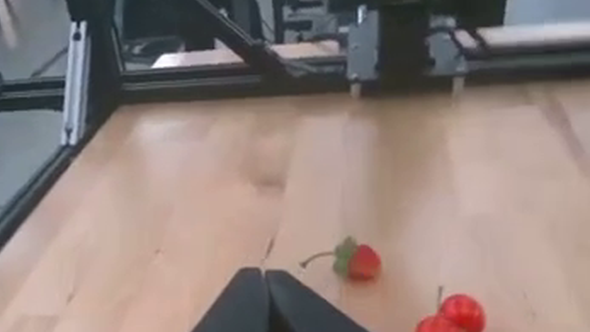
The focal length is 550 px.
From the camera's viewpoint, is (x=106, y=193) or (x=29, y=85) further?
(x=29, y=85)

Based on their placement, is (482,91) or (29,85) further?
(29,85)

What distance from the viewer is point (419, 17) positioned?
641 mm

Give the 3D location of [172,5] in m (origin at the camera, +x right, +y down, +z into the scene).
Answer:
(-0.142, -0.183, 0.635)

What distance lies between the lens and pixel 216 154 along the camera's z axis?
1.865ft

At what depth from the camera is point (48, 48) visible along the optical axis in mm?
3443

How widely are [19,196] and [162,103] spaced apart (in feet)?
0.79

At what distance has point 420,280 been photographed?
384mm

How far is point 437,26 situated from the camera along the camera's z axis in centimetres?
66.5

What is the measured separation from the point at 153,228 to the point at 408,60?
0.35m

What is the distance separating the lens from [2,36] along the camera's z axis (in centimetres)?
379.3

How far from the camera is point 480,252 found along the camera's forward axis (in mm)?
404

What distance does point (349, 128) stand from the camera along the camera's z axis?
0.59m

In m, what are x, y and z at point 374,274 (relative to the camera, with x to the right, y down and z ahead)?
(0.054, 0.075, 0.388)

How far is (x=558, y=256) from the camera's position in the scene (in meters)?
0.40

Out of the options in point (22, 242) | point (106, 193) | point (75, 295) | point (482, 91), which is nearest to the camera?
point (75, 295)

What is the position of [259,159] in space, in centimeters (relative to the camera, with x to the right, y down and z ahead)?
(-3.7, -0.6, 55.0)

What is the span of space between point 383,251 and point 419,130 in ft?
0.65

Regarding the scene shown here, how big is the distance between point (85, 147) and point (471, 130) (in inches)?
16.13

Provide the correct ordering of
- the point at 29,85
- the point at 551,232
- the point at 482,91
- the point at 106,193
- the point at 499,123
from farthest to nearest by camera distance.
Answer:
the point at 29,85 > the point at 482,91 > the point at 499,123 > the point at 106,193 > the point at 551,232

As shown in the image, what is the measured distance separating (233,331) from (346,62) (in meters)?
0.65

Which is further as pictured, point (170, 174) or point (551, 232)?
point (170, 174)

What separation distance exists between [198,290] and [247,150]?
20.9 cm
